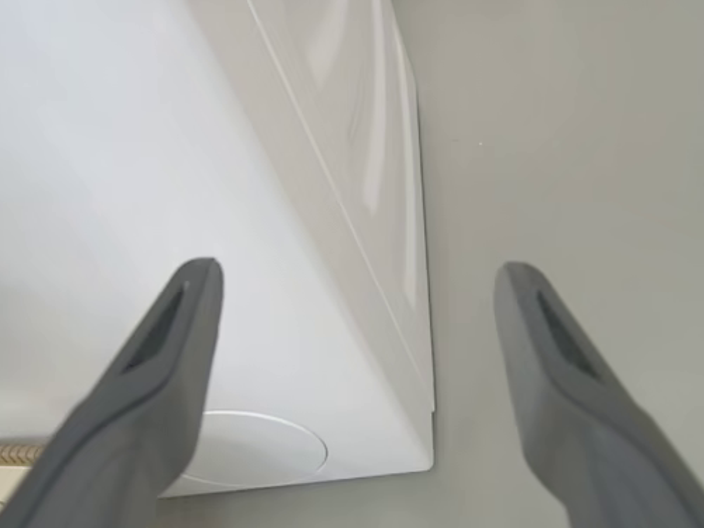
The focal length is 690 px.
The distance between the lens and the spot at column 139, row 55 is 203 mm.
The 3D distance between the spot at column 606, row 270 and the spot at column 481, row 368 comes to 114 mm.
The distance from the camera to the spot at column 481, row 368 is 482 mm.
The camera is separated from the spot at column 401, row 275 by 423 mm.
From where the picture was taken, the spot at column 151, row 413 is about 77 mm away.
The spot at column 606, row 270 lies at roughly 497 mm from the camera.
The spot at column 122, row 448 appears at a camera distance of 73 mm.
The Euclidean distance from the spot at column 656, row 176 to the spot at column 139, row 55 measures 442 mm.
